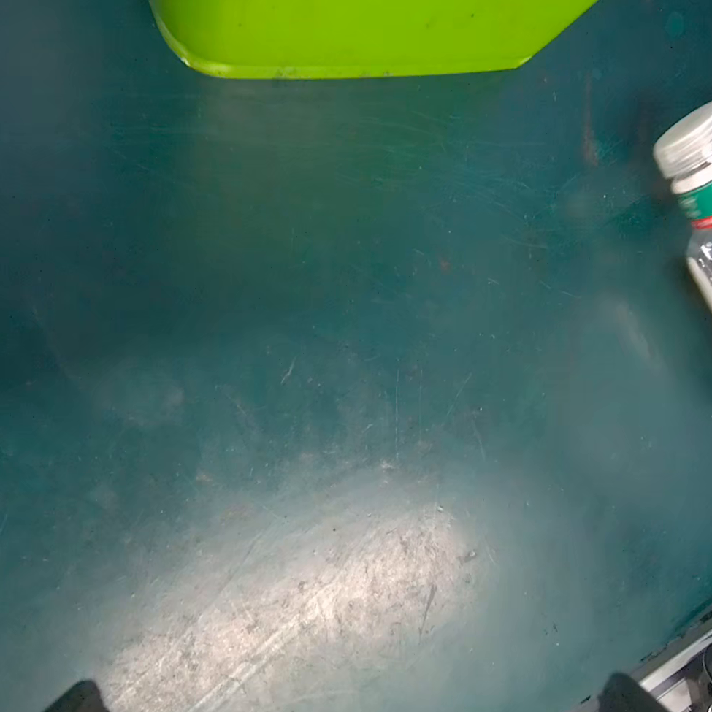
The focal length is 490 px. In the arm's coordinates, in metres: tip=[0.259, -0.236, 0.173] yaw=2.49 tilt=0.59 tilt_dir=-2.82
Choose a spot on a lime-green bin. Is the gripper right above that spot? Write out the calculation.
Lime-green bin: at (293, 6)
Going straight down, the gripper lands at: (232, 524)
Error right in the picture ≈ 0.015 m
Error up in the picture ≈ 0.199 m
Picture right, in the arm's axes = (cos(yaw), sin(yaw)) = (cos(2.49), sin(2.49)) = (-0.795, 0.606)
Picture up, in the arm's axes = (-sin(yaw), cos(yaw)) = (-0.606, -0.795)
Move = error right × picture right + error up × picture up = 0.015 × (-0.795, 0.606) + 0.199 × (-0.606, -0.795) = (-0.133, -0.149) m
Target = tip + move = (0.259, -0.236) + (-0.133, -0.149) = (0.126, -0.385) m
Distance to move = √((-0.133)² + (-0.149)²) = 0.200 m
Lined up (within 0.02 m)? 0.200 ≥ 0.02, so no
